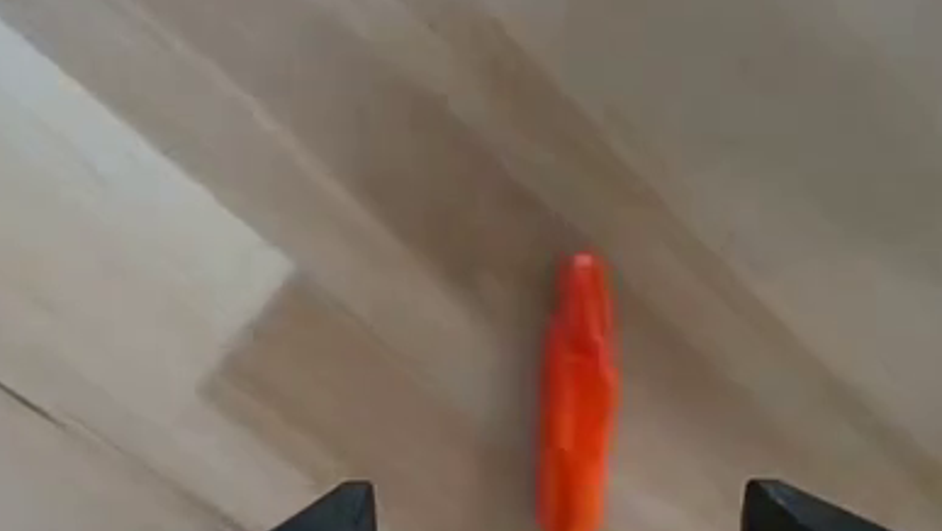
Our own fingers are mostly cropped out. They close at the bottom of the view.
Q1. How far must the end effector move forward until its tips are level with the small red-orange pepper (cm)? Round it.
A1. The small red-orange pepper is 3 cm ahead.

